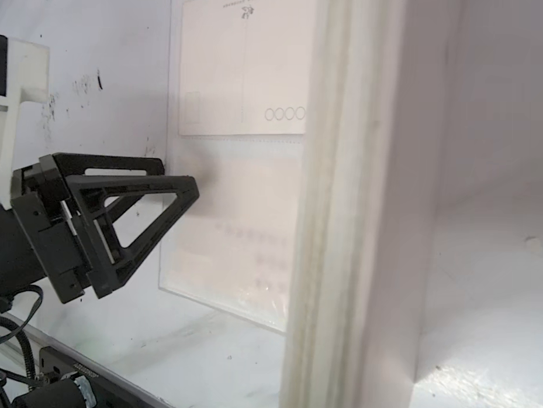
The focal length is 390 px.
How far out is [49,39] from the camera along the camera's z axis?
1.522 ft

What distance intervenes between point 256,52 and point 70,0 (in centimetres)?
26.6

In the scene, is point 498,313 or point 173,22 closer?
point 498,313

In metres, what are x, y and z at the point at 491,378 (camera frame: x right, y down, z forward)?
(0.115, 0.085, 0.193)

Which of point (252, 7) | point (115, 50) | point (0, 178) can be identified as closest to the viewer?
point (0, 178)

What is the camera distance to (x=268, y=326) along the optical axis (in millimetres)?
280

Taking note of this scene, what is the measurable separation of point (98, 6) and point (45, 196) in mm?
235

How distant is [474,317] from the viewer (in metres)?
0.198

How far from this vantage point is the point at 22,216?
0.743 ft

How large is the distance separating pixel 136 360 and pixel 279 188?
23.4cm

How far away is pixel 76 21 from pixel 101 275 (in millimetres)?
306

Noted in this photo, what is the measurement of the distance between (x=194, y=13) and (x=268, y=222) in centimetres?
16.7

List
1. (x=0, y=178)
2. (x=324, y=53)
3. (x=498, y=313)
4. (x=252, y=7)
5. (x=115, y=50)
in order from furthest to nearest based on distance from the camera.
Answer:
(x=115, y=50), (x=252, y=7), (x=0, y=178), (x=498, y=313), (x=324, y=53)

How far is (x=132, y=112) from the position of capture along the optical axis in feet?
1.228

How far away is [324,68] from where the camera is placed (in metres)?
0.065

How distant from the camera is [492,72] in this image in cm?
19.3

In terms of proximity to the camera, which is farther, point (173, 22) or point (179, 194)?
point (173, 22)

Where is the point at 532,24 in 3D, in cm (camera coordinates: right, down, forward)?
(12.4, -7.8, 18.4)

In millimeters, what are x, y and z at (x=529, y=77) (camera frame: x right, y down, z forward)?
(123, -56, 184)

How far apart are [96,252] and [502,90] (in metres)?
0.234

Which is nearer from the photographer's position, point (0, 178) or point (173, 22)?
point (0, 178)

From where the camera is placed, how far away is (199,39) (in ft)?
1.051

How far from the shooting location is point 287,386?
0.071 metres
